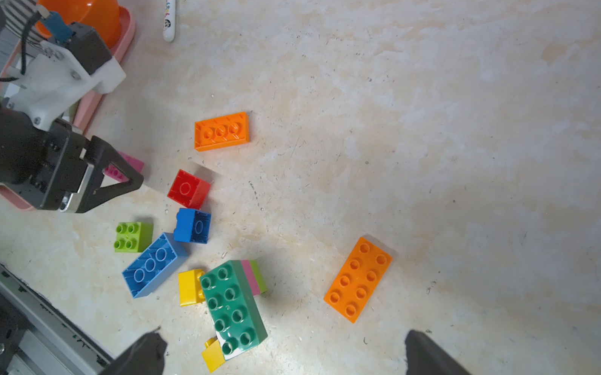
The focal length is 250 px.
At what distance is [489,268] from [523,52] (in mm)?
184

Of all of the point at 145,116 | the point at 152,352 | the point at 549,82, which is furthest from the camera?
the point at 145,116

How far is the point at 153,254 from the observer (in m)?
0.27

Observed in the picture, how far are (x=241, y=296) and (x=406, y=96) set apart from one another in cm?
23.1

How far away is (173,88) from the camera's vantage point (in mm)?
323

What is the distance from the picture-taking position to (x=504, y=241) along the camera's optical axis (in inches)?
8.55

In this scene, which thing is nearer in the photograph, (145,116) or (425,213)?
(425,213)

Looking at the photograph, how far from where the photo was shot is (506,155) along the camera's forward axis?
0.23m

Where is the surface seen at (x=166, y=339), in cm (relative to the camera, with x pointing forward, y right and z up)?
(25.5, -14.1, -14.9)

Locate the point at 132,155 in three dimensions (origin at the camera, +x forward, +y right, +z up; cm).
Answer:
(31.4, -21.7, 3.7)

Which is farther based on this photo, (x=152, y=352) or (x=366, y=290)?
(x=366, y=290)

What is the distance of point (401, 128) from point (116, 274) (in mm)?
348

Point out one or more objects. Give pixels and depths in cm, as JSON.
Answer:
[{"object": "blue square brick", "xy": [193, 225], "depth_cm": 25.1}, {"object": "blue long brick", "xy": [154, 265], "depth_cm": 25.4}, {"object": "yellow square brick", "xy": [190, 286], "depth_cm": 24.6}, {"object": "green long brick", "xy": [232, 302], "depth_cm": 19.4}, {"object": "studs-up orange long brick", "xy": [357, 279], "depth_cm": 22.2}]

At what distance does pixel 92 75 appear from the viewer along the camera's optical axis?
0.22m

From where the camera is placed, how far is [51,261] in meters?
0.31

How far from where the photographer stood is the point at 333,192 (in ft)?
0.83

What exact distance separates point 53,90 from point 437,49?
35.6cm

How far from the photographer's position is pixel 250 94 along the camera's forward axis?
0.972ft
